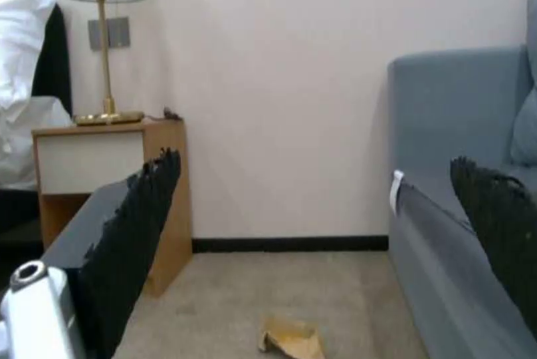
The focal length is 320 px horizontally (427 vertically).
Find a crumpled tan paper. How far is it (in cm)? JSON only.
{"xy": [292, 340], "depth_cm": 80.1}
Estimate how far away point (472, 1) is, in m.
1.188
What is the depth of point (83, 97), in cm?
138.2
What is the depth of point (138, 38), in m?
1.341
